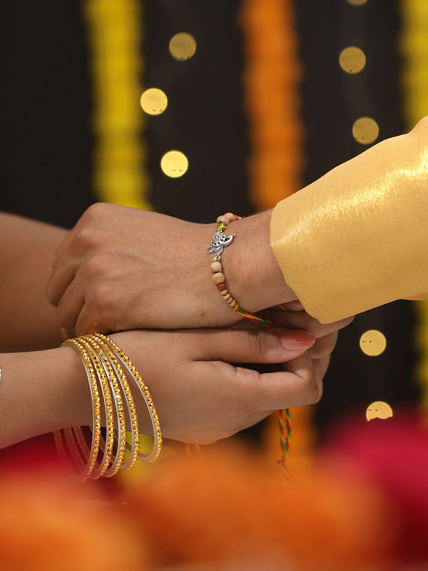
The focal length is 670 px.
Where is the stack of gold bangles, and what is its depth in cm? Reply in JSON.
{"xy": [117, 415], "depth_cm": 32.1}
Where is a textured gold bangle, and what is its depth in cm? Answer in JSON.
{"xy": [94, 414], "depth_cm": 31.1}
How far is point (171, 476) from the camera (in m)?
0.460
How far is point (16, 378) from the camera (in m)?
0.302
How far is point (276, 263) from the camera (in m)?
0.315
